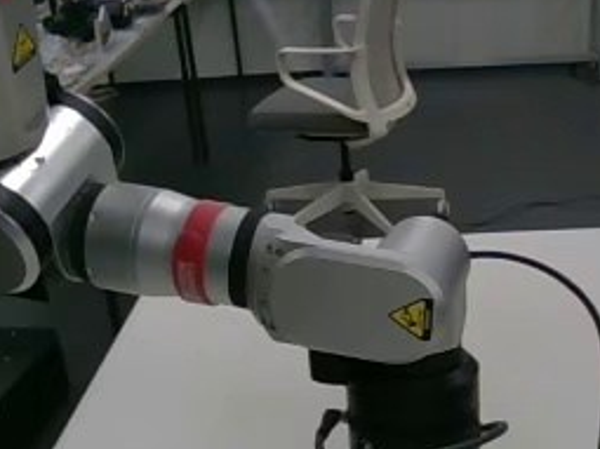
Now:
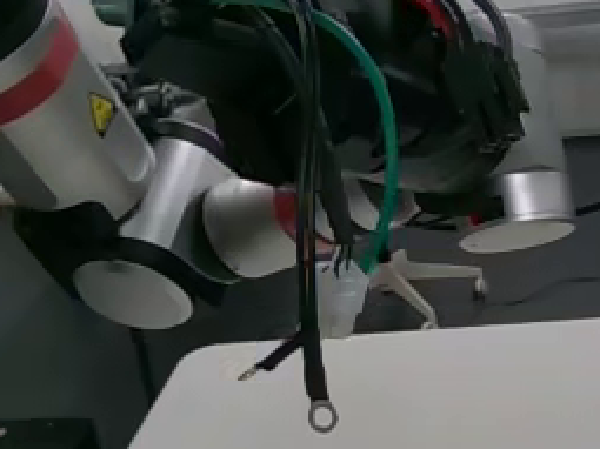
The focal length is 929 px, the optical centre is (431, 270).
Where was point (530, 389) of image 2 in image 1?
[509, 293]
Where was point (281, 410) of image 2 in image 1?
hidden
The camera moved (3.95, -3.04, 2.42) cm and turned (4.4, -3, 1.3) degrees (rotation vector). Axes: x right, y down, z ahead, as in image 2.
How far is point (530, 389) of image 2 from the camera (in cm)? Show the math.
Match in image 1: (509, 293)
Lens distortion: small
With the camera's turn undone = (509, 293) rotated by (-4.4, 3, -1.3) degrees = (560, 363)
Parallax in x = 560 - 530 = 30 px
Pixels from centre = 560 - 431 = 129 px
Depth = (focal length * move right - pixels from centre * move ahead) / parallax = (929 * 3.95 - 129 * 2.42) / 30 = (3669.55 - 312.18) / 30 = 3357.37 / 30 = 111.9 cm
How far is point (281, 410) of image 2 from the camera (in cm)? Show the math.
Match in image 1: hidden, so can't triangulate
Depth ≈ 112.4 cm
